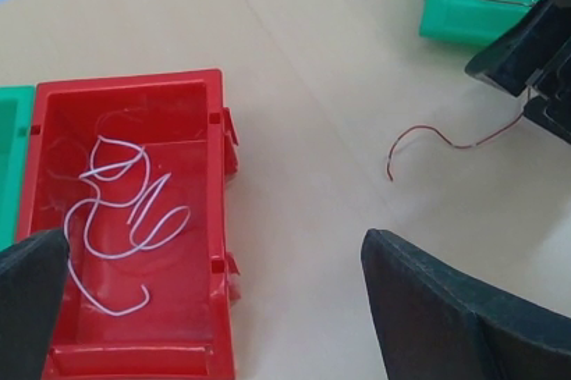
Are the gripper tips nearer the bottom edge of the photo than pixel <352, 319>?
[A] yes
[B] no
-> B
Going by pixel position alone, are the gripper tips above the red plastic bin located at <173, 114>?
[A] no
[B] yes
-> A
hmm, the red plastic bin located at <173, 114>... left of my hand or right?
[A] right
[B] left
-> B
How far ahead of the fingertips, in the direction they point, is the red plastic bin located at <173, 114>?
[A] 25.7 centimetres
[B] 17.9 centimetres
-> B
